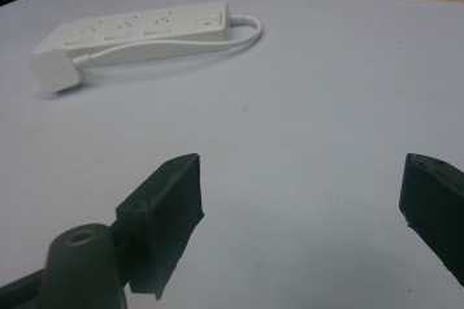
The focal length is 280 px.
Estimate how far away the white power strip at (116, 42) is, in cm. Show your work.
True size: about 20.3 cm
Edge pixels: (32, 64), (228, 15)
Apparent size = sqrt((228 - 32)^2 + (64 - 15)^2) = 202 px
Distance from the camera = focal length * true size / apparent size = 280 * 20.3 / 202 = 28.1 cm
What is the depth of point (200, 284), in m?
0.15
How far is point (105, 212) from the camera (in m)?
0.18
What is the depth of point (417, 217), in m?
0.09
